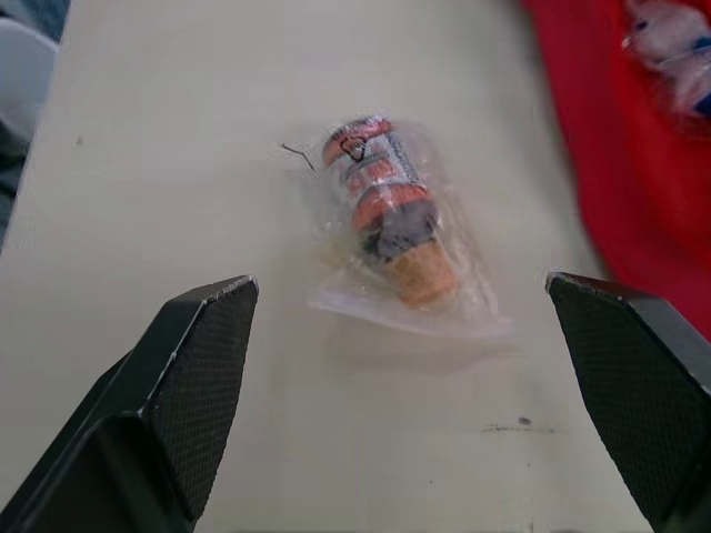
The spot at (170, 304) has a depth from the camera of 7.4 centimetres.
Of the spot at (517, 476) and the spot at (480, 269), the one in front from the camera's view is the spot at (517, 476).
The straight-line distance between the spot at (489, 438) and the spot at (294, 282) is 7.1 centimetres.
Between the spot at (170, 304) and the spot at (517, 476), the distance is 9.8 centimetres.
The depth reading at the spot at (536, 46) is 19.3 centimetres.
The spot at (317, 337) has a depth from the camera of 12.4 centimetres.
